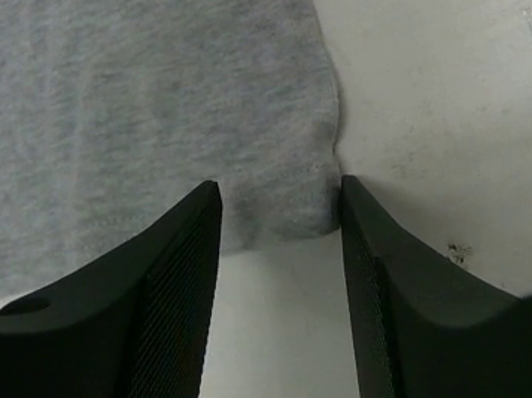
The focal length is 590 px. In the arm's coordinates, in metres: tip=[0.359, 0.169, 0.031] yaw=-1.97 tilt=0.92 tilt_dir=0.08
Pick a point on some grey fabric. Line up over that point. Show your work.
Grey fabric: pixel (69, 29)
Spot straight below the gripper: (306, 182)
Gap right in the image ≈ -0.091 m
Gap up in the image ≈ 0.046 m
Image right, in the arm's axes = (cos(yaw), sin(yaw)) = (cos(-1.97), sin(-1.97)) = (-0.389, -0.921)
Image up, in the arm's axes = (-sin(yaw), cos(yaw)) = (0.921, -0.389)
Move = gap right * image right + gap up * image up = -0.091 * (-0.389, -0.921) + 0.046 * (0.921, -0.389) = (0.078, 0.066) m
Goal = tip + move = (0.359, 0.169) + (0.078, 0.066) = (0.437, 0.235) m
Length of the move = sqrt(0.078^2 + 0.066^2) = 0.102 m
Lined up before moving (within 0.02 m)? 0.102 >= 0.02, so no
